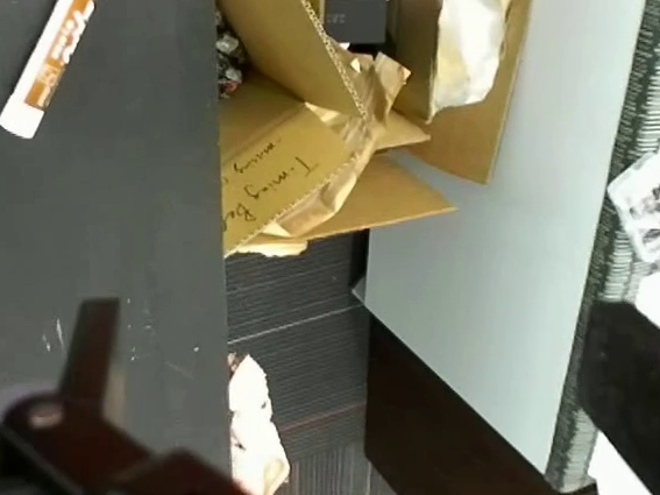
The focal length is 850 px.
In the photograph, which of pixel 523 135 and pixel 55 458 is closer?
pixel 55 458

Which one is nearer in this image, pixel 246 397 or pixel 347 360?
pixel 246 397

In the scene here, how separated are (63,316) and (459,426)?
42.41 inches

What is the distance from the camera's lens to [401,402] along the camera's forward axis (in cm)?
165.0

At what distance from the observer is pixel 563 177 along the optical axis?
107.9 cm

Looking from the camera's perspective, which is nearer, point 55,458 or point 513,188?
point 55,458

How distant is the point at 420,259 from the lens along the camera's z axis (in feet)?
4.626

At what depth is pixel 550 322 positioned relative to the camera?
116.3 cm

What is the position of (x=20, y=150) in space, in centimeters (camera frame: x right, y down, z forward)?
(-16.5, -5.2, 43.6)

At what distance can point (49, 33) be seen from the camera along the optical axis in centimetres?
40.2

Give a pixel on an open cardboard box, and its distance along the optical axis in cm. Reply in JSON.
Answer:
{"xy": [286, 149], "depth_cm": 88.3}

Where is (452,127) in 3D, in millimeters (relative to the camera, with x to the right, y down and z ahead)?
(161, -163, 1199)

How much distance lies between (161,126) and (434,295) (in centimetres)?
96.8

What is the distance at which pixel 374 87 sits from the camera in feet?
3.281

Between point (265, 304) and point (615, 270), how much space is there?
67.3cm

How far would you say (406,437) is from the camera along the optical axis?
5.458ft

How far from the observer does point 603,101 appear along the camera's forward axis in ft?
3.282

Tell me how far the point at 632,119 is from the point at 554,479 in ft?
1.722
